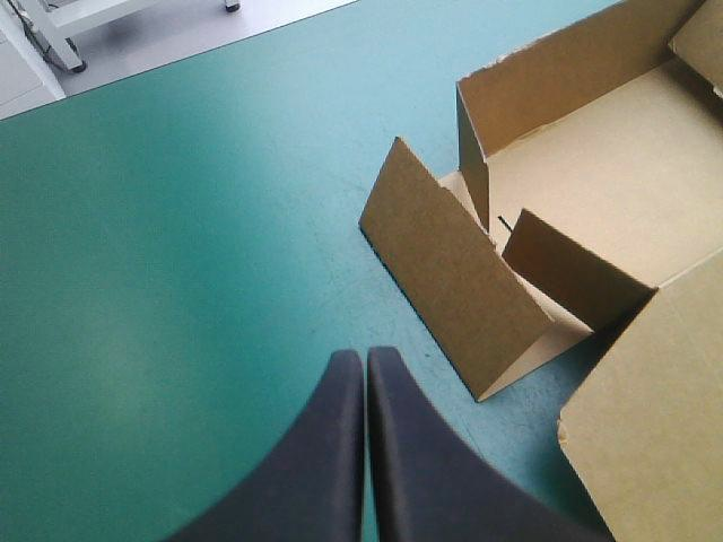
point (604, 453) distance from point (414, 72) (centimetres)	42.0
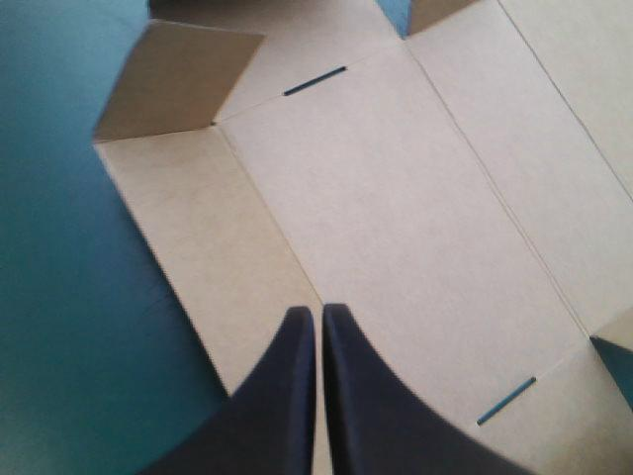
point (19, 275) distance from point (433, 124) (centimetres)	32.9
